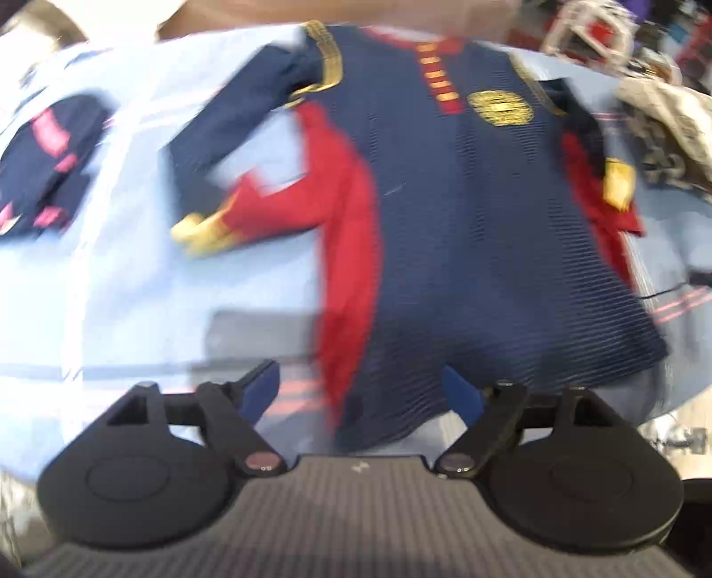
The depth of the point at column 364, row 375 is 20.9 cm.
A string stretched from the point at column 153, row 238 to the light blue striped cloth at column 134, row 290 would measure 4.4 cm.
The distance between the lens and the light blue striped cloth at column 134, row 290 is 20.8 cm.
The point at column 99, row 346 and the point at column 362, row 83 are 37.2 cm apart.
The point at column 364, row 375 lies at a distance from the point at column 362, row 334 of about 2.7 cm.
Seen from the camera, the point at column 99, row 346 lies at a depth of 19.0 cm.
